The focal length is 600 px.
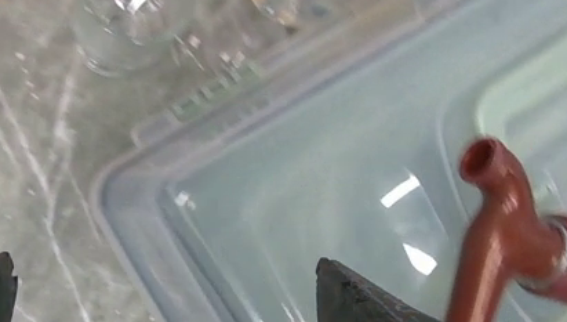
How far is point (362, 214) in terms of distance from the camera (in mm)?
254

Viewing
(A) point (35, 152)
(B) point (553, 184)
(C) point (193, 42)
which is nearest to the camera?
(B) point (553, 184)

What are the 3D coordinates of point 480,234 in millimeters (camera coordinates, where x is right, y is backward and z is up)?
(78, -255, -30)

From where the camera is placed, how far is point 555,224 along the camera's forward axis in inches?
10.38

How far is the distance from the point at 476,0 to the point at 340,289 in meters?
0.196

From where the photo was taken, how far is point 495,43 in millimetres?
285

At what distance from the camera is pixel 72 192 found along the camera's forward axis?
40.6cm

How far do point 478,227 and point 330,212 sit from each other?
60mm

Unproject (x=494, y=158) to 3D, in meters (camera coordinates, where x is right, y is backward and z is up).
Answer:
(0.081, -0.250, 0.001)

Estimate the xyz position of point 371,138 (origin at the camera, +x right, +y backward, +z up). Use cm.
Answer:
(3.5, -25.7, 0.9)

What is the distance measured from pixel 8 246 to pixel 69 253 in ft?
0.138

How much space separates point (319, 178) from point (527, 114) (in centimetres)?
10.7

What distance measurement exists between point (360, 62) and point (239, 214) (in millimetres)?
81

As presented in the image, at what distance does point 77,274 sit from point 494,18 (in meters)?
0.301

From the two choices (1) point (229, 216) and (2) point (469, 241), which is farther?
(2) point (469, 241)

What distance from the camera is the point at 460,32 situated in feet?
0.910

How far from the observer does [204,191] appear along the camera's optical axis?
0.232 m

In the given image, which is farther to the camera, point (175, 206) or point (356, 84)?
point (356, 84)

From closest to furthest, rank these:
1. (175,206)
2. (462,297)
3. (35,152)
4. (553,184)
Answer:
(175,206)
(462,297)
(553,184)
(35,152)

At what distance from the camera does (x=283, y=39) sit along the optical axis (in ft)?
1.587

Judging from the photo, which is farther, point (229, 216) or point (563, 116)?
point (563, 116)

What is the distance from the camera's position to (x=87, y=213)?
0.410m

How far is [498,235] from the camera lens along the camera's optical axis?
0.252 m
